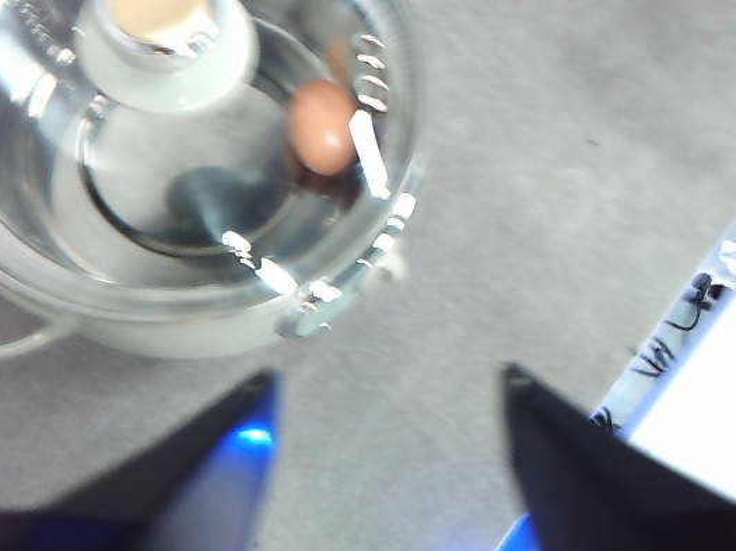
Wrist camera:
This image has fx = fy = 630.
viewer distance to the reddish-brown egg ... 0.368 metres.
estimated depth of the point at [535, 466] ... 0.110 metres.
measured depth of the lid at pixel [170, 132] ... 0.416 metres.
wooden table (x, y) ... No wooden table in view.
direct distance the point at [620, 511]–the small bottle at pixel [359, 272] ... Not in this picture.
